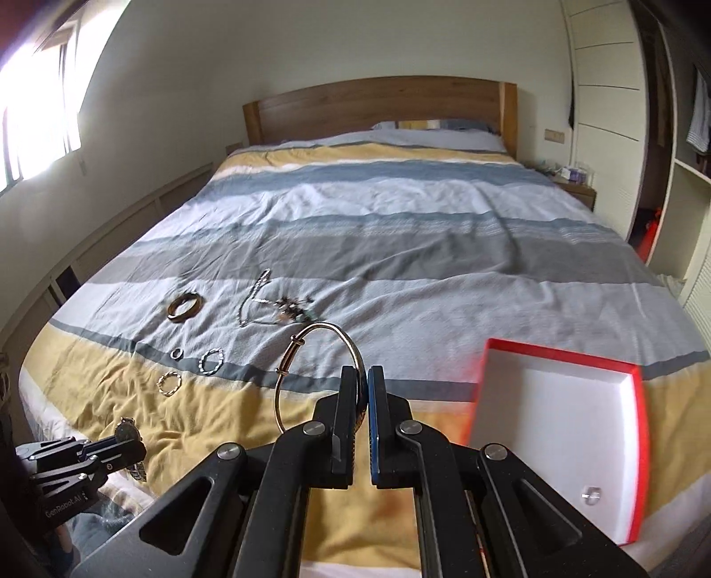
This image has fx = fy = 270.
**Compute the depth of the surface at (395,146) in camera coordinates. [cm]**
Approximately 123.8 cm.

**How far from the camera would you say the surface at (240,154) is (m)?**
Approximately 1.365 m.

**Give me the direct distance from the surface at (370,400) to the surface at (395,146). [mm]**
Approximately 1429 mm.

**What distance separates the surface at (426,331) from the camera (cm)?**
Approximately 33.1 cm.

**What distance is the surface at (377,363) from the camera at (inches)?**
Approximately 11.9 in.

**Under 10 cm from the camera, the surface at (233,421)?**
No.

